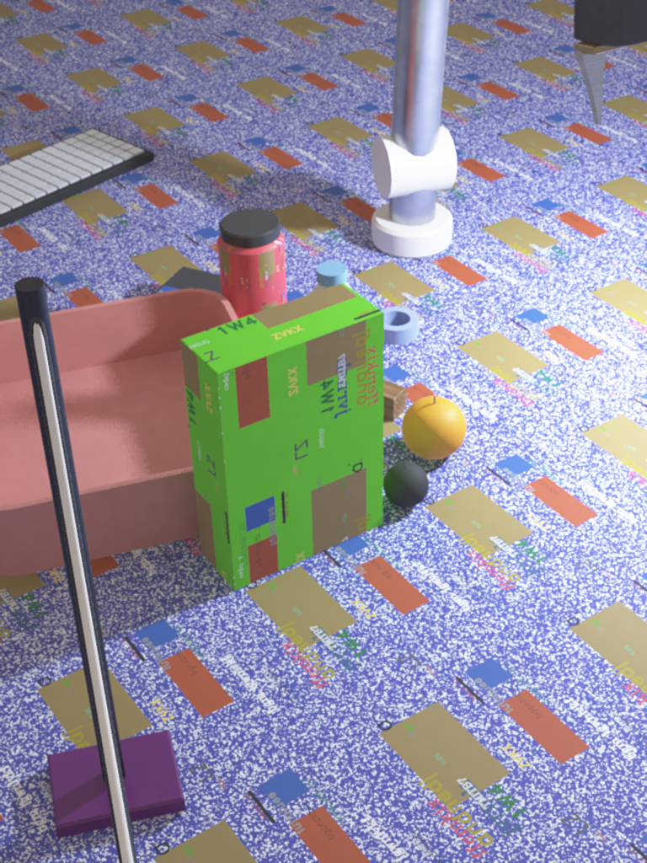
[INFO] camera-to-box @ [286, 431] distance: 3.7 feet
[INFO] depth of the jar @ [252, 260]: 4.6 feet
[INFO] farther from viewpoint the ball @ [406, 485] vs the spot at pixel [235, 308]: The spot at pixel [235, 308]
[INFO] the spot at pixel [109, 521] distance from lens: 3.9 feet
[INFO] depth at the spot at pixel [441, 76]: 5.0 feet
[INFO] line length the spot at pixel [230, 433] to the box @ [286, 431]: 0.2 feet
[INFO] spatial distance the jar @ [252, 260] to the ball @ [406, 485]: 1.0 feet
